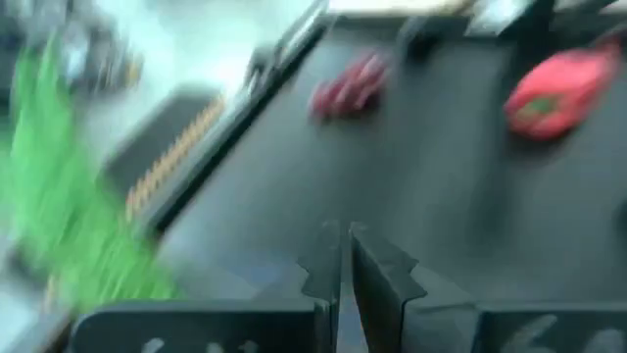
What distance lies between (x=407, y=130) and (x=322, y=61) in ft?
0.749

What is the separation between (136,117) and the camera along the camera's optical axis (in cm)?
213.2

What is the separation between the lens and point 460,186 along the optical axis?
349 mm

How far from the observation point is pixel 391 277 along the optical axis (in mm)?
67

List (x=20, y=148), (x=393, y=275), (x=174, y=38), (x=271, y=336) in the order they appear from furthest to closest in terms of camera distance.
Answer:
(x=174, y=38)
(x=20, y=148)
(x=393, y=275)
(x=271, y=336)

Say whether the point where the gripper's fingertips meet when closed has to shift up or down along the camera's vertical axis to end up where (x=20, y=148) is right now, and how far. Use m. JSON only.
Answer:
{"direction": "up", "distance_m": 0.036}

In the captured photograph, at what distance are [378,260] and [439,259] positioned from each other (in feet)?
0.861

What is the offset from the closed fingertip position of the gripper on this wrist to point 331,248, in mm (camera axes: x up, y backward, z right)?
(1, 28, -6)

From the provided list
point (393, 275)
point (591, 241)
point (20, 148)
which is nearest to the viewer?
point (393, 275)

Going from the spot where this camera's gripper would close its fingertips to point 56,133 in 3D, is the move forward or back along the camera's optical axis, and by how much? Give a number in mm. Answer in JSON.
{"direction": "forward", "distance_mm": 71}

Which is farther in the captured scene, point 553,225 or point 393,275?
point 553,225

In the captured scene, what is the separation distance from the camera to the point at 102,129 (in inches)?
84.11

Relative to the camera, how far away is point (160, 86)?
7.521 ft

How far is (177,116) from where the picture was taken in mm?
2001

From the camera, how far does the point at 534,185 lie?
0.330 meters

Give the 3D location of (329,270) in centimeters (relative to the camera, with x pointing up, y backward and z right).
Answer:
(-2.0, -7.0, 0.3)

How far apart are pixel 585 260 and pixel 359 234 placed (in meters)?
0.296

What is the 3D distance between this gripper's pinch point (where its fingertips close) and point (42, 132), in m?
0.182

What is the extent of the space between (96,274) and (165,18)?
3.523m

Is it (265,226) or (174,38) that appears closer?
(265,226)

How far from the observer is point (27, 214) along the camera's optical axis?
0.169 meters

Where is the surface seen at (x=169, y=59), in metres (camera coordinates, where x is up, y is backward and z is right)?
(0.961, -2.523, -1.170)

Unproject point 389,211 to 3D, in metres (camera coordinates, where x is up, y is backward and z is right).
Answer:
(-0.035, -0.353, 0.081)

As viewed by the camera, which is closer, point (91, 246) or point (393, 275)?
point (393, 275)

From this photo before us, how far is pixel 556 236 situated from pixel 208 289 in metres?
0.354

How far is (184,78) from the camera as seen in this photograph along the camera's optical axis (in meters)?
2.277

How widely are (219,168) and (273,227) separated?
0.466 feet
